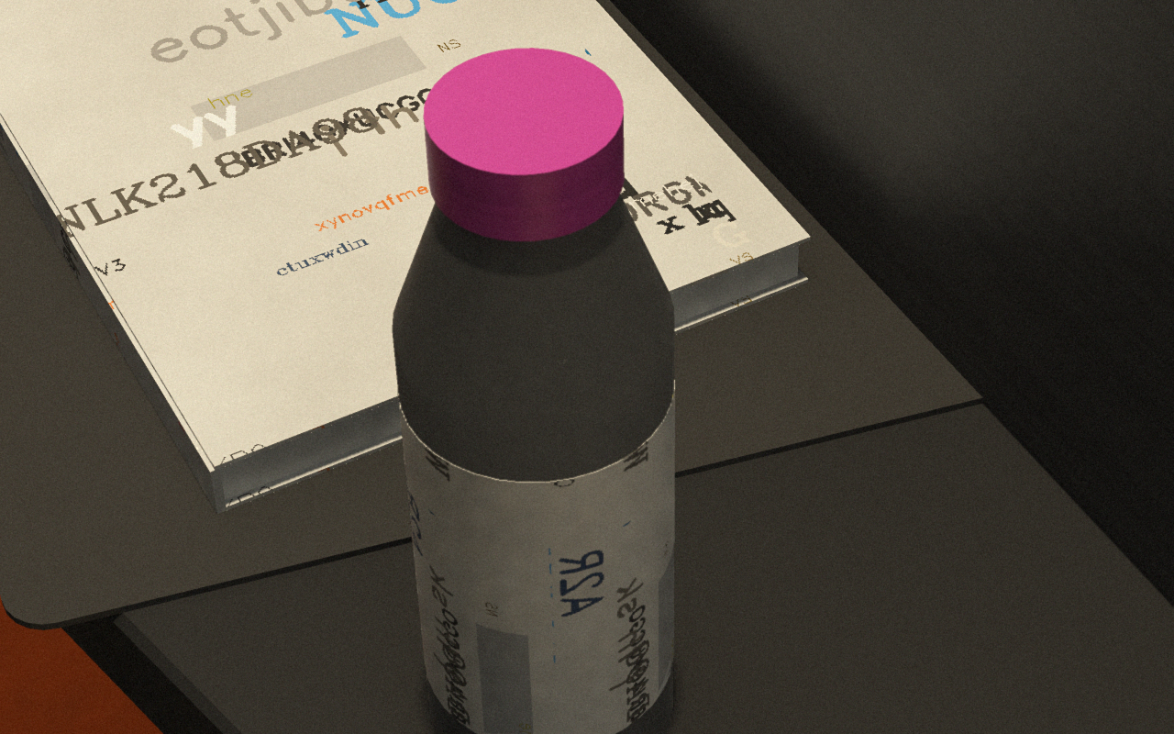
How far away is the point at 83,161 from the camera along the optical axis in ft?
1.922

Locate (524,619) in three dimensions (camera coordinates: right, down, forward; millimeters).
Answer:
(-11, 42, 443)

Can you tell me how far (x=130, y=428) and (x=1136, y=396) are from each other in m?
0.204

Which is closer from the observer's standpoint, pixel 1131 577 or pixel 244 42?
pixel 1131 577

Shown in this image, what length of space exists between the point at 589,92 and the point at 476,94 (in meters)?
0.017

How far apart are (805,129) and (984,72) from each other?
0.081 meters

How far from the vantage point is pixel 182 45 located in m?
0.615

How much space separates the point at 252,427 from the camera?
52.6 centimetres

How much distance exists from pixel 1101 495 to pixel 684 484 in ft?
0.271

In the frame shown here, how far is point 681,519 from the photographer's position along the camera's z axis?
527 mm

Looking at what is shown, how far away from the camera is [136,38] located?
24.29 inches

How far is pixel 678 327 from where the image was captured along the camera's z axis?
562mm

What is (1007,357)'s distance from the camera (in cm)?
53.1

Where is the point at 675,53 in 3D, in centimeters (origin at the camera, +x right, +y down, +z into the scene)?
(2.1, -7.4, 62.3)

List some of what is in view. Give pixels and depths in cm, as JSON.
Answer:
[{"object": "bottle", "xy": [537, 411], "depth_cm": 40.9}]

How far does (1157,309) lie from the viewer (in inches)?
18.69

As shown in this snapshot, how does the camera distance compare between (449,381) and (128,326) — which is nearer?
(449,381)

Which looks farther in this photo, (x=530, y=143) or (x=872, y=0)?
(x=872, y=0)
